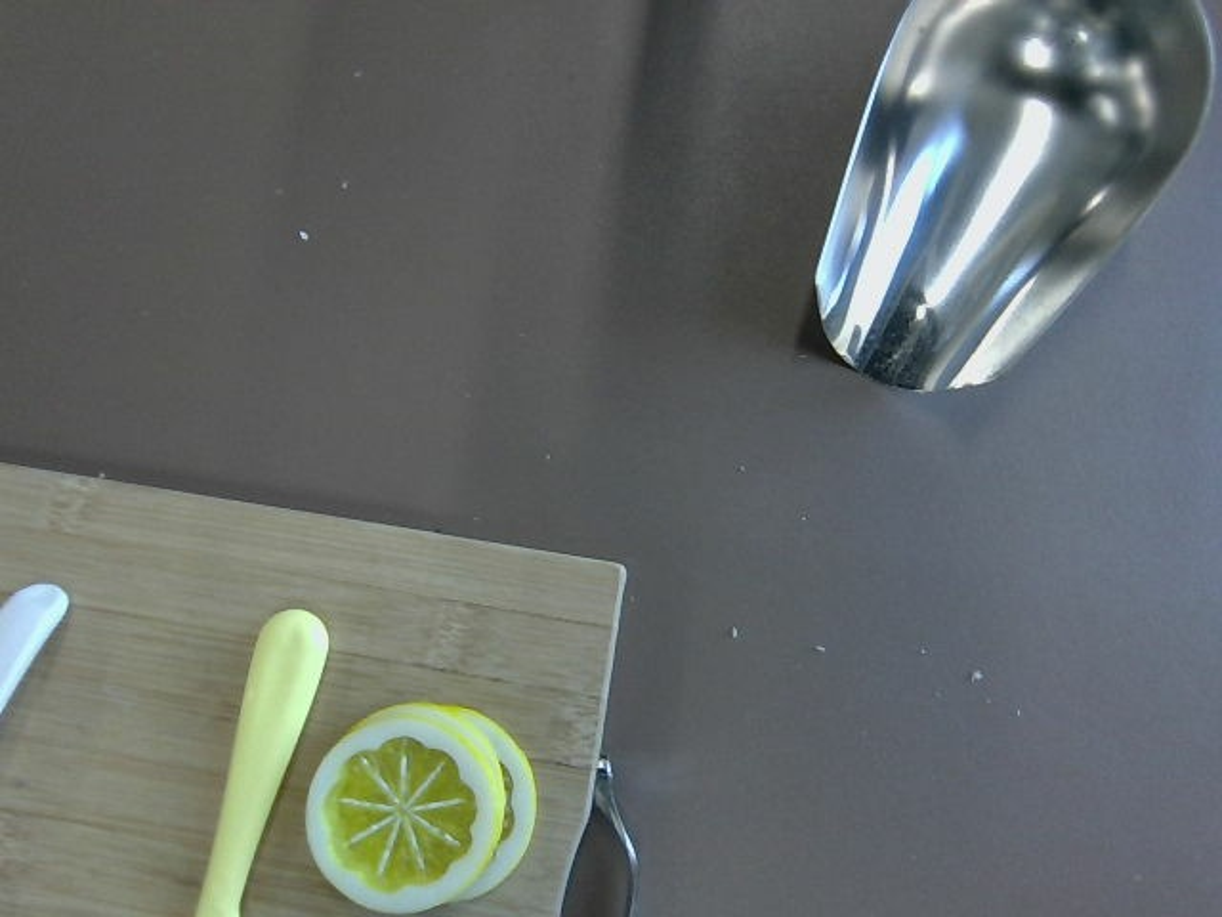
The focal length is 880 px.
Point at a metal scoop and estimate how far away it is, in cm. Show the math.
Pixel: (1028, 125)
Edge pixels: (857, 134), (1134, 221)
Span in the image = sqrt((1134 - 857)^2 + (221 - 134)^2) = 290 px
Real span: about 9.5 cm
Depth = focal length * real span / span in the image = 880 * 9.5 / 290 = 28.8 cm
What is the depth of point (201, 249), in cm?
32.0
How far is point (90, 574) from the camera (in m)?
0.291
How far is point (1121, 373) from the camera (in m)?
0.303
